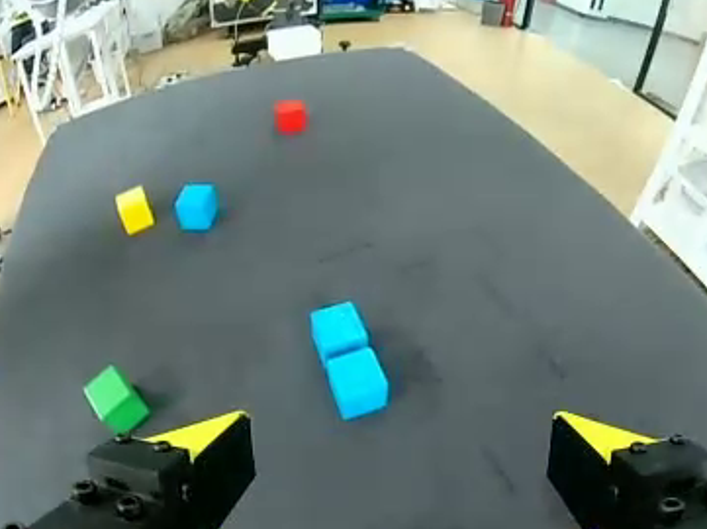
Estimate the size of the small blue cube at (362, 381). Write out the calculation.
Physical size ≈ 3.1 cm
Edge pixels: (334, 391), (384, 374)
Size in the image = √((384 − 334)² + (391 − 374)²) = 53 px
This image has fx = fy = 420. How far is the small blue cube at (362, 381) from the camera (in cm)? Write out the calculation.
Distance from the camera = focal length × physical size / size in the image = 420 × 3.1 / 53 = 24.6 cm
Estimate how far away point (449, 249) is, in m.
0.363
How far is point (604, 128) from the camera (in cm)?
227.7
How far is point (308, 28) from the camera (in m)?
2.184
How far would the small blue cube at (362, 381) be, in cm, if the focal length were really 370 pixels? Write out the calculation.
Distance from the camera = focal length × physical size / size in the image = 370 × 3.1 / 53 = 21.6 cm
